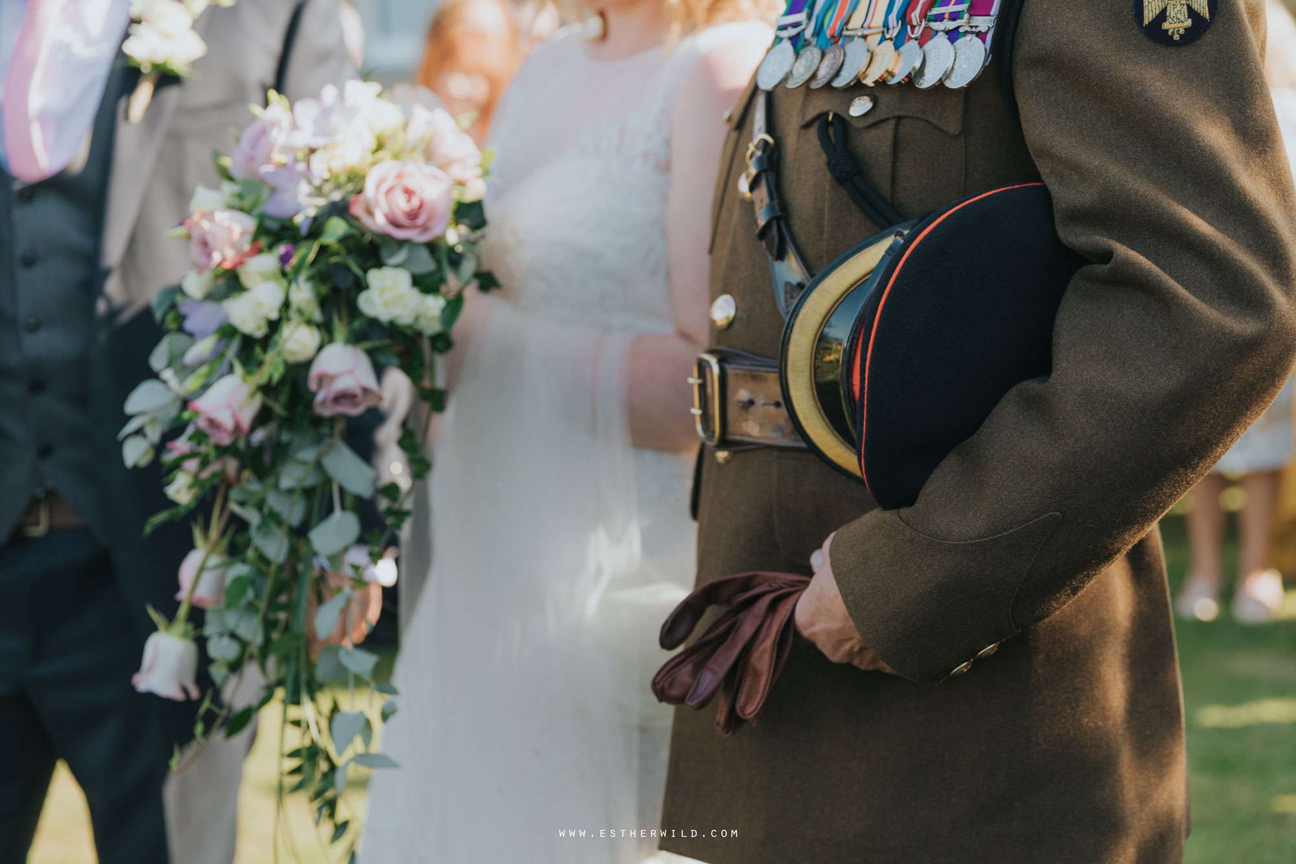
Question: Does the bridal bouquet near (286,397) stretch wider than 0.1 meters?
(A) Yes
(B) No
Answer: (A) Yes

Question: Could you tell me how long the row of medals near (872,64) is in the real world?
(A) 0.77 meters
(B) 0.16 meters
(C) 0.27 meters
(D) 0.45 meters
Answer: (B) 0.16 meters

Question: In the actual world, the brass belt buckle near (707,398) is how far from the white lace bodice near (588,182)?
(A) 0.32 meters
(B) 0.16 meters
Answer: (A) 0.32 meters

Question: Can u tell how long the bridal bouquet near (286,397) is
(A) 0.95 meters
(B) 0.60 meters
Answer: (B) 0.60 meters

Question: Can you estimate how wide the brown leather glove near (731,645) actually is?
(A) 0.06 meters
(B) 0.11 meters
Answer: (B) 0.11 meters

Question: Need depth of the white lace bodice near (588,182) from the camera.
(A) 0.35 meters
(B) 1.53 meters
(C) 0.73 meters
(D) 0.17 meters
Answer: (B) 1.53 meters

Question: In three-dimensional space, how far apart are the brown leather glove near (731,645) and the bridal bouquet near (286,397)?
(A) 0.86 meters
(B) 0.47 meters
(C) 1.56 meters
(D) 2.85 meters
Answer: (B) 0.47 meters

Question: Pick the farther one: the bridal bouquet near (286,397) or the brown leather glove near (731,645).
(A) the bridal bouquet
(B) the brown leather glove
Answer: (A) the bridal bouquet

